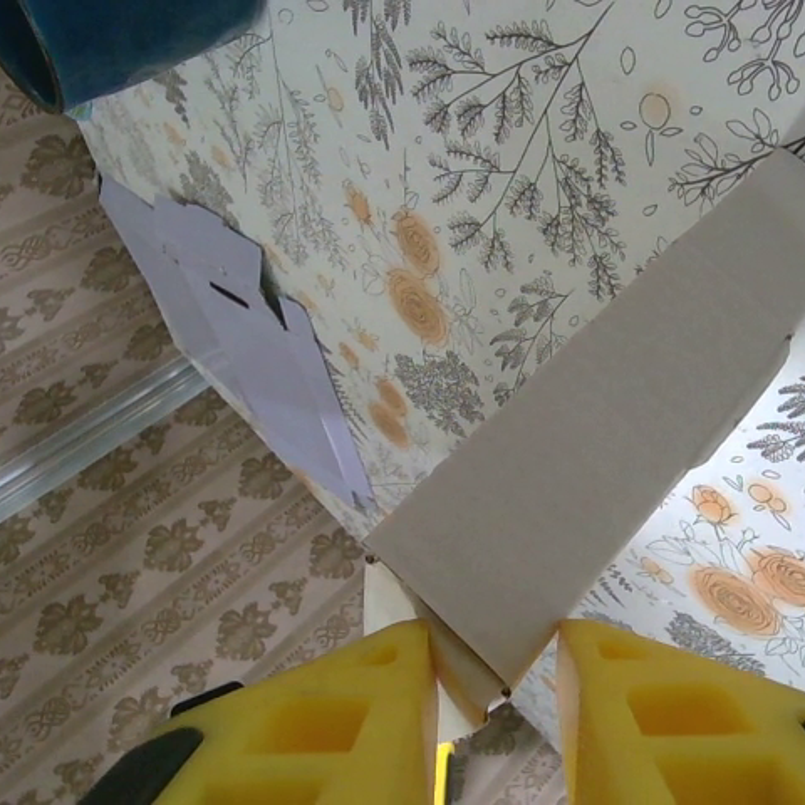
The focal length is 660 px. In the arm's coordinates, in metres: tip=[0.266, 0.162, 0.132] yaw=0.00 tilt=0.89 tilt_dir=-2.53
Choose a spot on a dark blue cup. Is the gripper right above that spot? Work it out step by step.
Dark blue cup: at (72, 51)
Spot straight below the gripper: (501, 651)
Gap right in the picture ≈ -0.224 m
Gap up in the picture ≈ 0.005 m
Picture right, in the arm's axes = (cos(yaw), sin(yaw)) = (cos(0.00), sin(0.00)) = (1.000, 0.000)
Picture up, in the arm's axes = (-sin(yaw), cos(yaw)) = (0.000, 1.000)
Move = gap right * picture right + gap up * picture up = -0.224 * (1.000, 0.000) + 0.005 * (0.000, 1.000) = (-0.224, 0.005) m
Target = tip + move = (0.266, 0.162) + (-0.224, 0.005) = (0.042, 0.167) m
Distance to move = sqrt((-0.224)^2 + 0.005^2) = 0.224 m
Lined up (within 0.02 m)? 0.224 >= 0.02, so no
